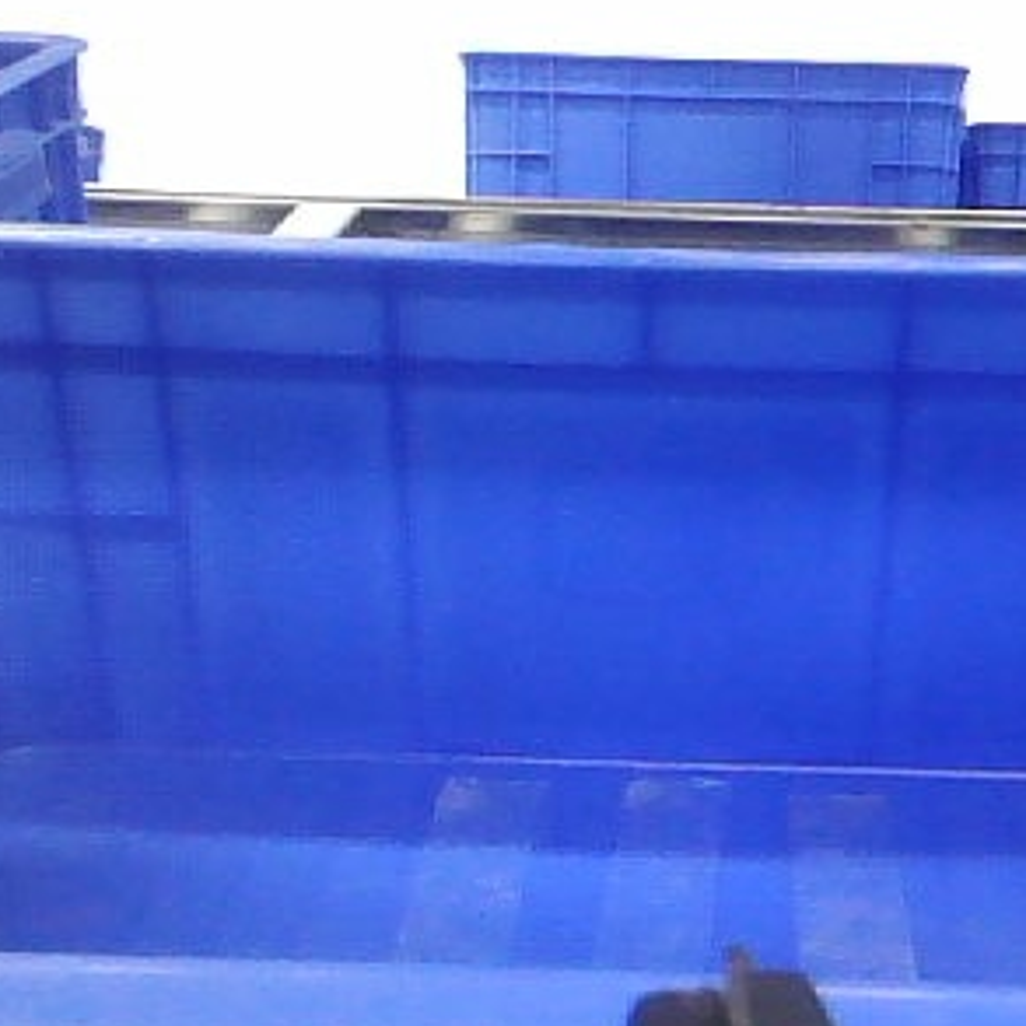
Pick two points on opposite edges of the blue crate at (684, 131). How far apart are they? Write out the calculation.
Actual size ≈ 38.2 cm
Opposite edges: (469, 123), (962, 139)
Apparent size = √((962 - 469)² + (139 - 123)²) = 493 px
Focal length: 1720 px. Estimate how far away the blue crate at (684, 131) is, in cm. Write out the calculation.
Distance from the camera = focal length · actual size / apparent size = 1720 · 38.2 / 493 = 133.3 cm
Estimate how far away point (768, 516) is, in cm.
48.8
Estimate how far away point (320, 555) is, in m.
0.498
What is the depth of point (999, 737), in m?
0.520
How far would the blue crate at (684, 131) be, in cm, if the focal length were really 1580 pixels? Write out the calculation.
Distance from the camera = focal length · actual size / apparent size = 1580 · 38.2 / 493 = 122.4 cm
